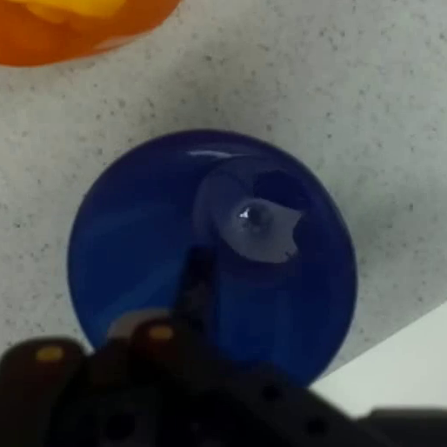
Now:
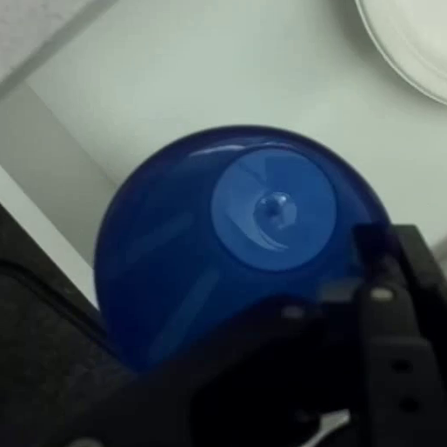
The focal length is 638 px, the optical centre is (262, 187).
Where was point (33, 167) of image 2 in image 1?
hidden
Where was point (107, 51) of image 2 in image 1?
hidden
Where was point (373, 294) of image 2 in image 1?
on the gripper
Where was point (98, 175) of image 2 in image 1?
hidden
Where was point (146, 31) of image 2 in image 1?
hidden
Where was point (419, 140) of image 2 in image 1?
out of view
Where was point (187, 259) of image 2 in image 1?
out of view
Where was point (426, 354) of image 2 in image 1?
on the gripper
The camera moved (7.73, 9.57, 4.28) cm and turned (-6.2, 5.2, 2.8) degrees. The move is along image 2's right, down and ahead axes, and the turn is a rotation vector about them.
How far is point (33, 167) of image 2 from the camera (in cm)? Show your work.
In image 1: hidden, so can't triangulate
Depth ≈ 31.8 cm
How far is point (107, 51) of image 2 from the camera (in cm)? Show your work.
In image 1: hidden, so can't triangulate
Depth ≈ 36.6 cm
